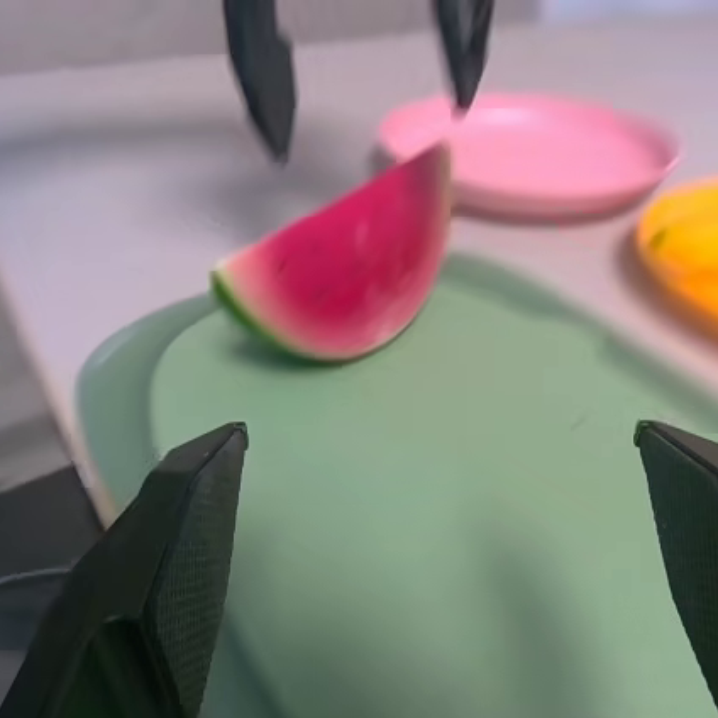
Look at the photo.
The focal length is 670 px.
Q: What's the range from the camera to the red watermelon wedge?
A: Approx. 23.6 centimetres
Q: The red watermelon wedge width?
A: Approx. 5.6 centimetres
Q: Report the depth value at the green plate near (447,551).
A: Approx. 19.0 centimetres
